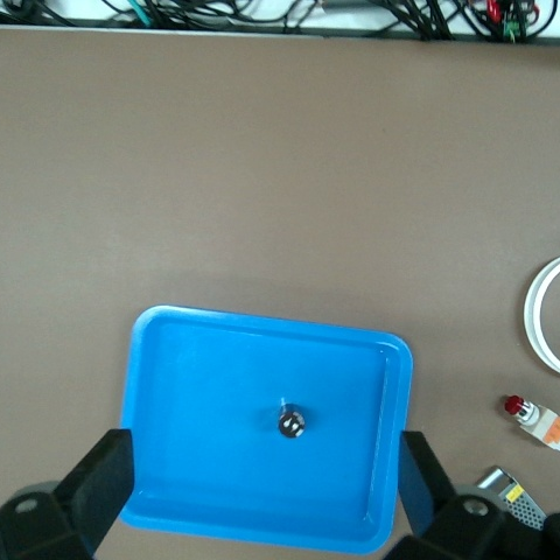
1. How big is the gap between the gripper tips and the blue tray @ [214, 373]?
(1) 0.20 m
(2) 0.41 m
2
